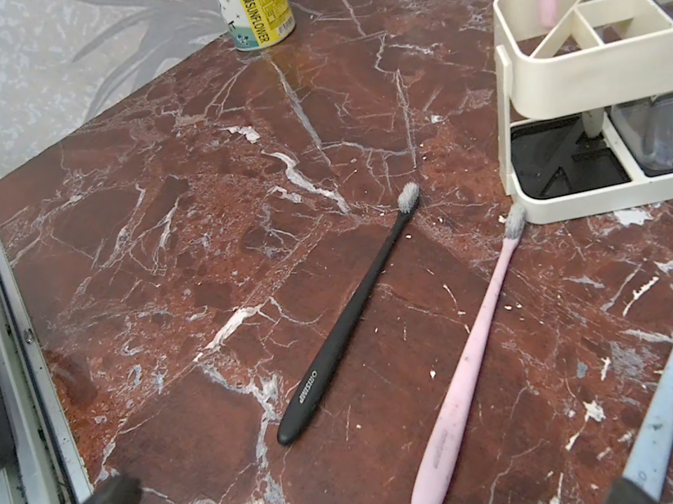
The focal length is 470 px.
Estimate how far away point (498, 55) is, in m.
0.270
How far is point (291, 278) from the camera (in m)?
0.336
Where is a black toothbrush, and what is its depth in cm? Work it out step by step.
Location: (313, 386)
Edge pixels: (283, 444), (413, 183)
Size in pixels = √((413 - 283)² + (444 - 183)²) = 292 px
Physical size ≈ 18.1 cm
Distance from the camera = focal length · physical size / size in pixels = 470 · 18.1 / 292 = 29.1 cm
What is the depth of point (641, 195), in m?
0.298
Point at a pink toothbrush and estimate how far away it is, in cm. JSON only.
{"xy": [448, 432], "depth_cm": 23.7}
